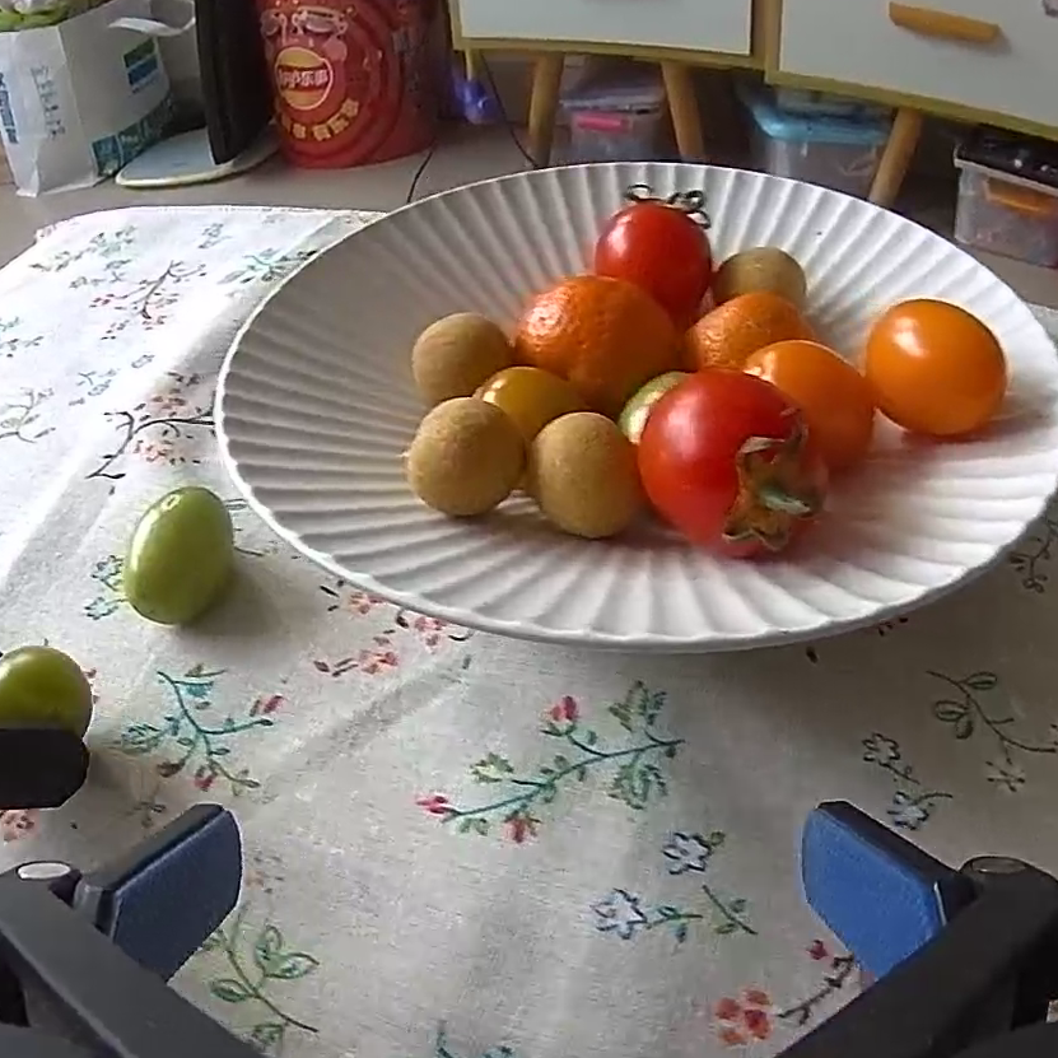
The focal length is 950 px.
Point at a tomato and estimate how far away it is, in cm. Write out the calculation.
Location: (730, 461)
Edges: (660, 397), (801, 530)
Apparent size = √((801 - 660)² + (530 - 397)²) = 194 px
Real size ≈ 3.8 cm
Distance = focal length · real size / apparent size = 950 · 3.8 / 194 = 18.6 cm
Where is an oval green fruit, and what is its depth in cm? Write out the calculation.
Location: (178, 559)
Edges: (165, 622), (195, 488)
Apparent size = √((195 - 165)² + (622 - 488)²) = 137 px
Real size ≈ 3.3 cm
Distance = focal length · real size / apparent size = 950 · 3.3 / 137 = 22.9 cm
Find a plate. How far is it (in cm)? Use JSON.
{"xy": [320, 409], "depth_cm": 22.7}
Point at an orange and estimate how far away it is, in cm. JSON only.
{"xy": [602, 335], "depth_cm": 22.2}
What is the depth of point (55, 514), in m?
0.254
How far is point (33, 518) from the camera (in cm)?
25.5
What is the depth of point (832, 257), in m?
0.263
